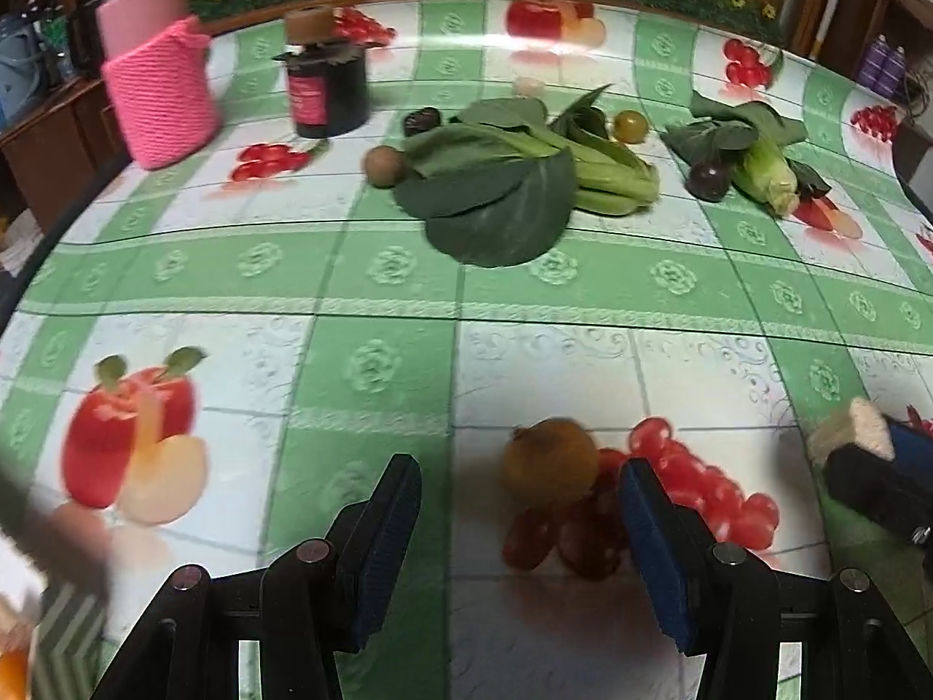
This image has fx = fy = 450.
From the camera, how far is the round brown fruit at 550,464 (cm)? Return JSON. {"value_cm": 12}
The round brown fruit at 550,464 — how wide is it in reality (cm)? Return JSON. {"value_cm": 3}
